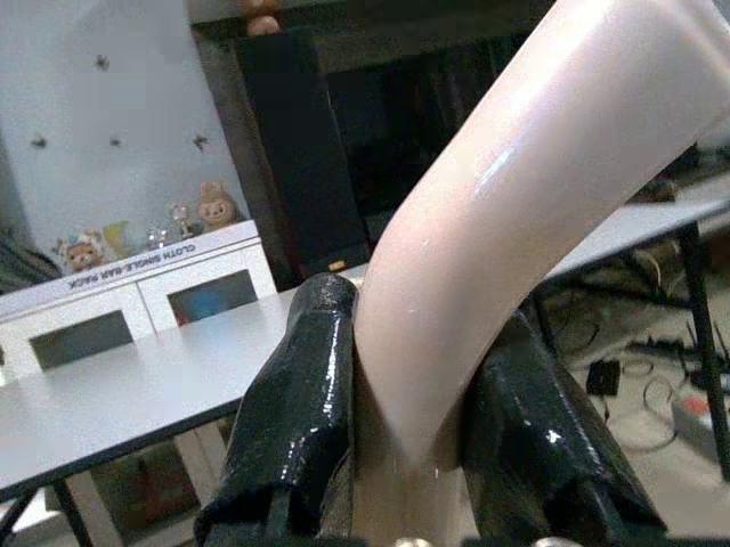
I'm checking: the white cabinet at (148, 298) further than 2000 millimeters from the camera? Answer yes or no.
no
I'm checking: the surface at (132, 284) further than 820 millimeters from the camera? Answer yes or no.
yes
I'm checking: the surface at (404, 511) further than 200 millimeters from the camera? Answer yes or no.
no
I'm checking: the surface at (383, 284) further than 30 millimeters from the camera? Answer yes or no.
yes
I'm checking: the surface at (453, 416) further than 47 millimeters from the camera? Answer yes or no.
yes
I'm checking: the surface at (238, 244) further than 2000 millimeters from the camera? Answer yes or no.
no
